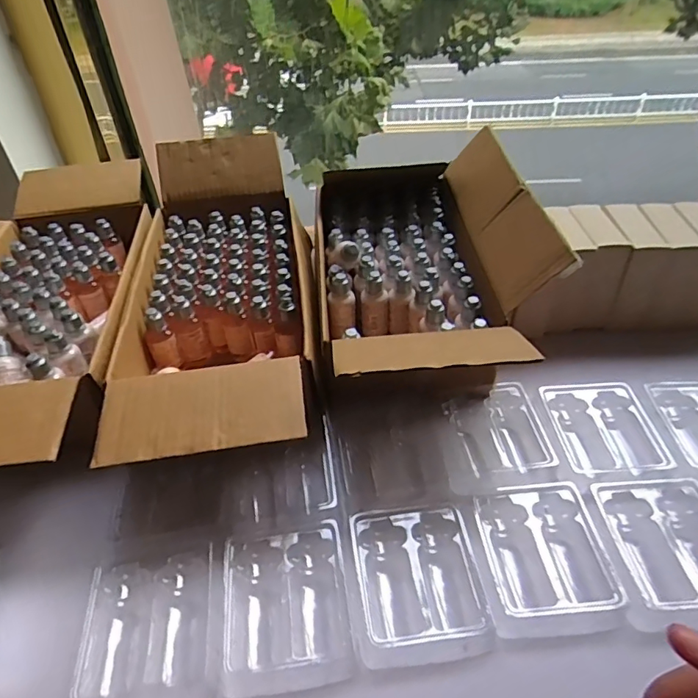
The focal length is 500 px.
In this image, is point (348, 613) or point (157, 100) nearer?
point (348, 613)

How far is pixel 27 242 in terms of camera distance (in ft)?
2.009

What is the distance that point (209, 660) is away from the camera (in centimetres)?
33.4

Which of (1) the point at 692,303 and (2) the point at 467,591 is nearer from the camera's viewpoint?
(2) the point at 467,591

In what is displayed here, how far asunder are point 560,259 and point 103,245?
529 mm

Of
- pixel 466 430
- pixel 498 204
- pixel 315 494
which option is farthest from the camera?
pixel 498 204

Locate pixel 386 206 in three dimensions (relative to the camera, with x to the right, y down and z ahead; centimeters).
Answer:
(4.8, -18.1, 63.9)

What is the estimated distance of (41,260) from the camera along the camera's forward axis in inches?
23.14

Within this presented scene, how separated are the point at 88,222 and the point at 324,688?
57.3 cm

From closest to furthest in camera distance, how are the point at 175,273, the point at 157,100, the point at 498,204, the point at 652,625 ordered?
the point at 652,625
the point at 498,204
the point at 175,273
the point at 157,100

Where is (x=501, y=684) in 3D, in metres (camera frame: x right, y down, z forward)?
(0.097, 0.214, 0.321)

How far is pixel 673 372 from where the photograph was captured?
1.850ft

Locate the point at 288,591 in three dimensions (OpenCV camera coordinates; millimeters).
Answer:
(-44, 175, 362)

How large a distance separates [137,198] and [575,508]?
0.605m

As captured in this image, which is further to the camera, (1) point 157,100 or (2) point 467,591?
(1) point 157,100

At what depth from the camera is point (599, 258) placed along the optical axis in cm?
50.7

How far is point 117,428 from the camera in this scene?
375 millimetres

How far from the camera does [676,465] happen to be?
1.338ft

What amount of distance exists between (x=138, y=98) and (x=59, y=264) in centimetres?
78.7

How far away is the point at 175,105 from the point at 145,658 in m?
1.345

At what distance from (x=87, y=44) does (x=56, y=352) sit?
956 millimetres

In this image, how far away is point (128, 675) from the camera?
1.076 feet

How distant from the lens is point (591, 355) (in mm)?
570
